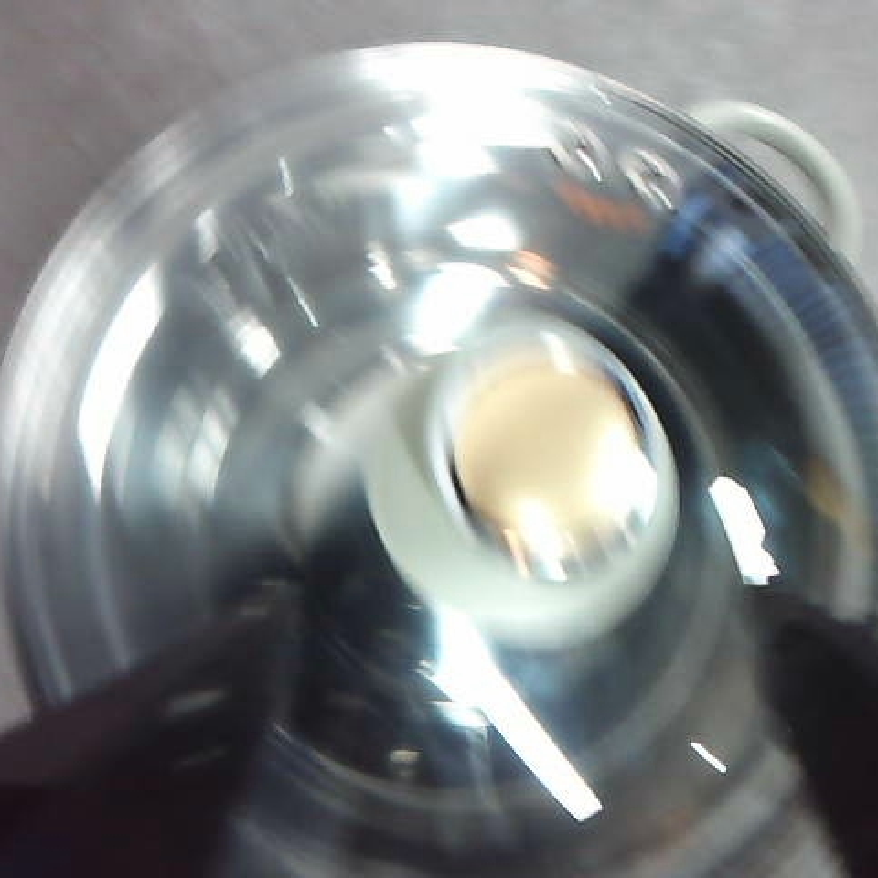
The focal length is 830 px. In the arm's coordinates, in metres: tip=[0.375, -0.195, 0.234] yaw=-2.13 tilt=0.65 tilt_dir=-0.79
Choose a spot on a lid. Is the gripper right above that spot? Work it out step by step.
Lid: pixel (529, 483)
Where the gripper would land: (434, 647)
Error right in the image ≈ 0.006 m
Error up in the image ≈ 0.026 m
Image right, in the arm's axes = (cos(yaw), sin(yaw)) = (cos(-2.13), sin(-2.13)) = (-0.531, -0.848)
Image up, in the arm's axes = (-sin(yaw), cos(yaw)) = (0.848, -0.531)
Move = error right × image right + error up × image up = 0.006 × (-0.531, -0.848) + 0.026 × (0.848, -0.531) = (0.019, -0.019) m
New position = tip + move = (0.375, -0.195) + (0.019, -0.019) = (0.394, -0.214) m
Distance to move = √(0.019² + (-0.019)²) = 0.027 m
Lined up (within 0.02 m)? 0.027 ≥ 0.02, so no
